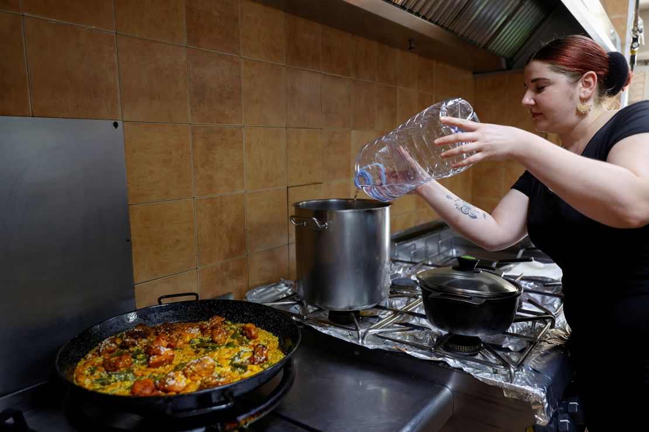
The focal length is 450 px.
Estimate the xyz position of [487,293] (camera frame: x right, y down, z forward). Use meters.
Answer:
(0.39, 0.18, 1.06)

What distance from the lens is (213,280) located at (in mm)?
1421

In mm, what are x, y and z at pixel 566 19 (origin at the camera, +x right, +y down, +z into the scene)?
(1233, -1003, 2270)

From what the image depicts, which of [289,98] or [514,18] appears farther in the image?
[514,18]

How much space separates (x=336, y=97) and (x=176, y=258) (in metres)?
0.96

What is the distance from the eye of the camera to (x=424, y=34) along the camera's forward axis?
1867 mm

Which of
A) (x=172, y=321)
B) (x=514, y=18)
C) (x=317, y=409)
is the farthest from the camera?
(x=514, y=18)

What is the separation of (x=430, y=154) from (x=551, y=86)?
36 centimetres

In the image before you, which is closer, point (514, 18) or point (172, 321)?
point (172, 321)

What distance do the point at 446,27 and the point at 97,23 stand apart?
58.1 inches

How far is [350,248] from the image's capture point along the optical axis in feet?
3.86

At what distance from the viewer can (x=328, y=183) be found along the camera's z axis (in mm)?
1884

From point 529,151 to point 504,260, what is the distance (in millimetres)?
1163

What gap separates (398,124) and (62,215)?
165 centimetres

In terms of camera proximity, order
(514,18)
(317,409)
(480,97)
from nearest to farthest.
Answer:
(317,409) < (514,18) < (480,97)

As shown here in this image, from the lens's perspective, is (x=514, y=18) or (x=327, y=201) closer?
(x=327, y=201)

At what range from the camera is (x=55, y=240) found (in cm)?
102

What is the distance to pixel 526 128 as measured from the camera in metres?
2.79

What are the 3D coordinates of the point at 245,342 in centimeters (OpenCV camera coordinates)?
(-18, 30, 103)

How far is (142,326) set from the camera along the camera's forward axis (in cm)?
106

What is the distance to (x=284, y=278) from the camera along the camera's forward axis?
1688mm

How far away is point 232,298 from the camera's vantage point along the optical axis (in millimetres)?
1471

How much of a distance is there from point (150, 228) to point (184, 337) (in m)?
0.35
